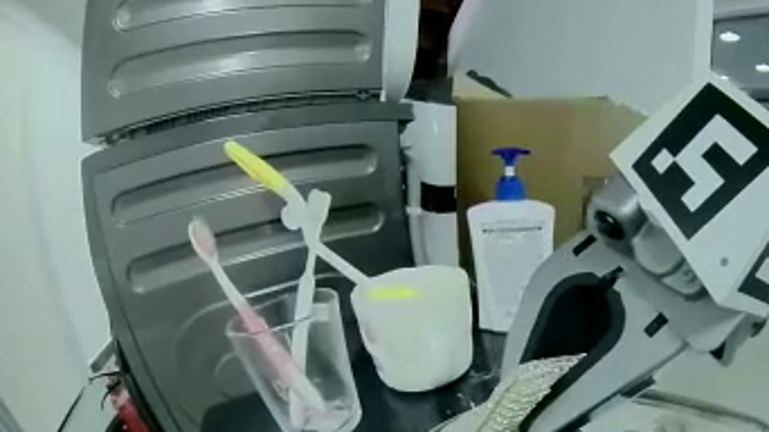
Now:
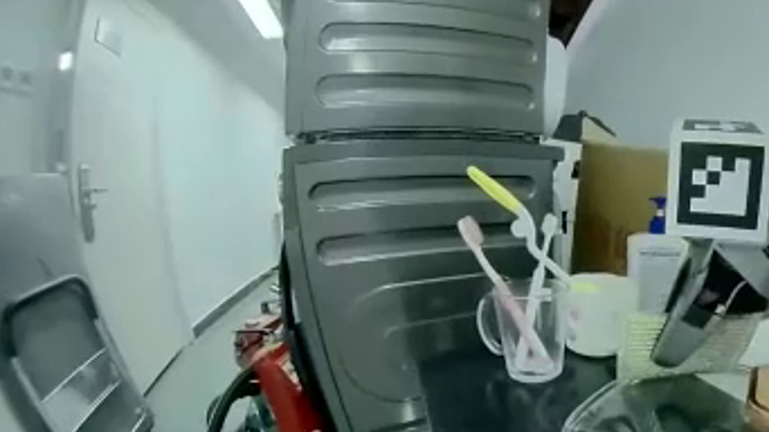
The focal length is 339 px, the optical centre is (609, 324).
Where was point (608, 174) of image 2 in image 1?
[483, 134]
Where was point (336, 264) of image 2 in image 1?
[148, 289]
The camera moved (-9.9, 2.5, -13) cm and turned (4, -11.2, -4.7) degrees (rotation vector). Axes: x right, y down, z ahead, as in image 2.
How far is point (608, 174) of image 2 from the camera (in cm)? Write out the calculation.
Same point in image 1: (483, 134)
Lens distortion: too large to triangulate
Depth by eye ≈ 84.2 cm
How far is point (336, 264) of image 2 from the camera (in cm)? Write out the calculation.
Same point in image 1: (148, 289)
Lens distortion: too large to triangulate
Depth by eye ≈ 49.9 cm
